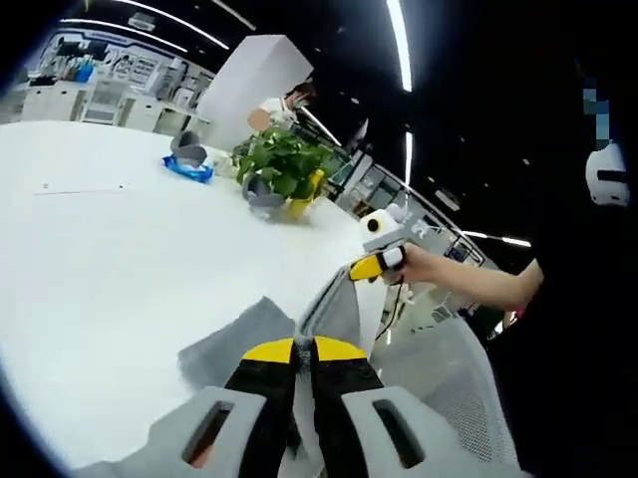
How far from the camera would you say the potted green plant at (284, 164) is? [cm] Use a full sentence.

Relative to the camera, the potted green plant at (284, 164) sits at a depth of 67.0 cm.

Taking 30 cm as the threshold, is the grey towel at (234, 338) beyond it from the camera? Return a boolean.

false

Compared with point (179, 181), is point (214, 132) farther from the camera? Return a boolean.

true

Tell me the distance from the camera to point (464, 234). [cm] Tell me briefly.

The z-distance from the camera to point (464, 234) is 478.4 cm.

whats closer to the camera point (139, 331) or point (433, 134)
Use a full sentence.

For point (139, 331) versus point (433, 134), closer to the camera is point (139, 331).

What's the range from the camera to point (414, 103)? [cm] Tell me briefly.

In camera coordinates, point (414, 103) has a depth of 250.2 cm.

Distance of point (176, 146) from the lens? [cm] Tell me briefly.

In camera coordinates, point (176, 146) has a depth of 51.0 cm.

